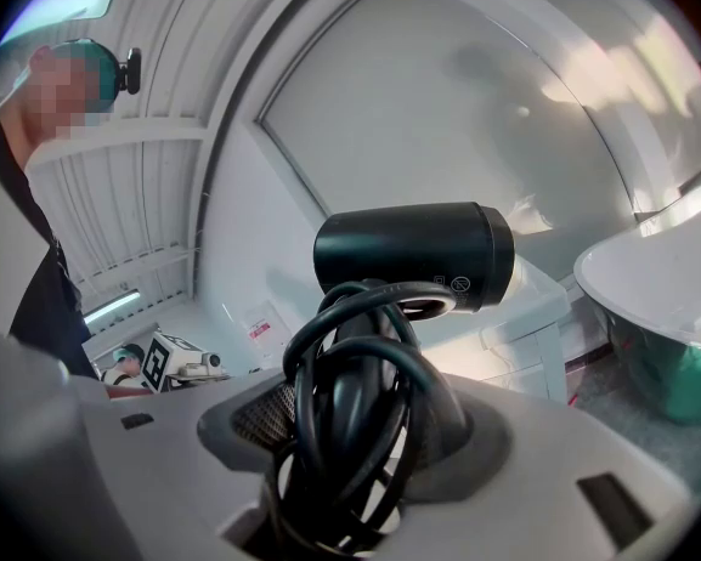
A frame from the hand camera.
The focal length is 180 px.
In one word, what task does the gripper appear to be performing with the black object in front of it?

Grasping

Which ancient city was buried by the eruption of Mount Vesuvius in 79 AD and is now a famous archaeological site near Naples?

The city was Pompeii.

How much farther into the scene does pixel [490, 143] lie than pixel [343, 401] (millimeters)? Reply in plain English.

In this image, pixel [490, 143] is behind pixel [343, 401] by roughly 477mm.

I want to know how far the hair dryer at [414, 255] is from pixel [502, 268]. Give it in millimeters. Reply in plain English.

The distance of the hair dryer at [414, 255] from pixel [502, 268] is about 57mm.

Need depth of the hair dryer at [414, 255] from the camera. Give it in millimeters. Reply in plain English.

The distance between the lens and the hair dryer at [414, 255] is 103mm.

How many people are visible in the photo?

Two people

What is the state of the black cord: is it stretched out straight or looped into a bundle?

Looped into a bundle

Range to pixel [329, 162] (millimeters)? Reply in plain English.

The z-distance from the camera to pixel [329, 162] is 975mm.

